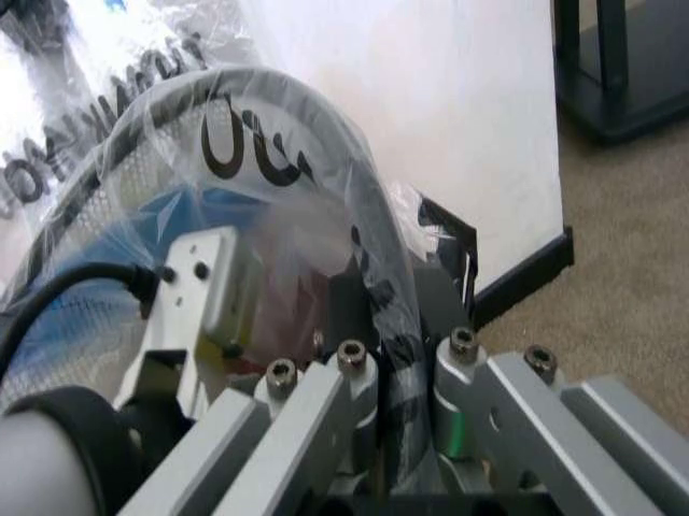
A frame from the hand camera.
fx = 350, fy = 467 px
Operator: Does the garbage bag near x=270, y=141 fall at a range of less than 6 centimetres from the camera? Answer yes or no.
Robot: No.
Operator: Depth of the spot at pixel x=237, y=296 from the viewer (centimetres)? Number only.
Robot: 16.2
Operator: Between the spot at pixel x=418, y=175 and the spot at pixel x=194, y=404, what's the distance (centimetres)? Number only.
Robot: 37.8
